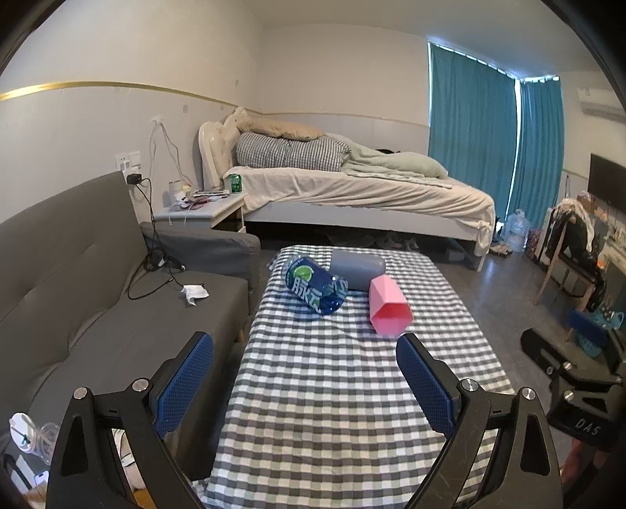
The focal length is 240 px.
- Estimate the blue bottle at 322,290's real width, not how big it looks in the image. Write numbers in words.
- Six centimetres
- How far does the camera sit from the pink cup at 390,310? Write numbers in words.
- Thirty-three centimetres
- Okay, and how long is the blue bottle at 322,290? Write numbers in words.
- Eleven centimetres
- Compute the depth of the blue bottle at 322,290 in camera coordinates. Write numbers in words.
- Thirty-six centimetres
